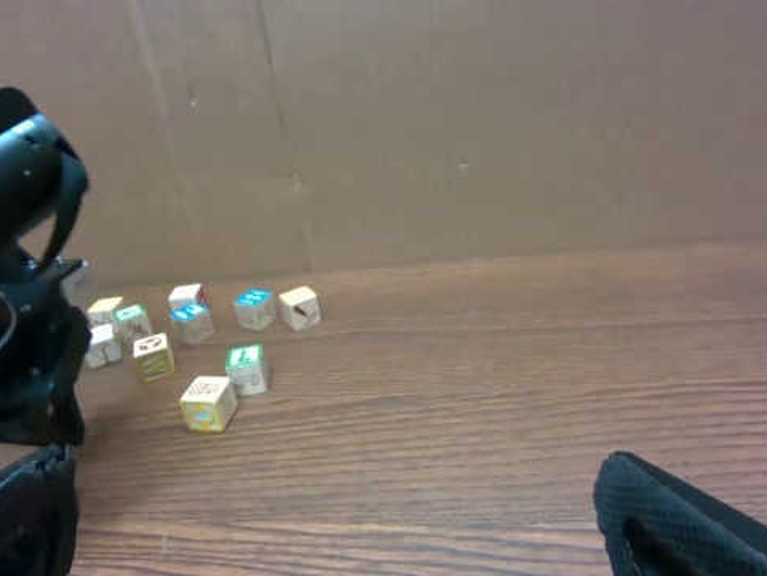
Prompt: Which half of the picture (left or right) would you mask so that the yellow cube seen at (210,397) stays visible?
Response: right

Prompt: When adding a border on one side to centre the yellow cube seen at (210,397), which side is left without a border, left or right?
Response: right

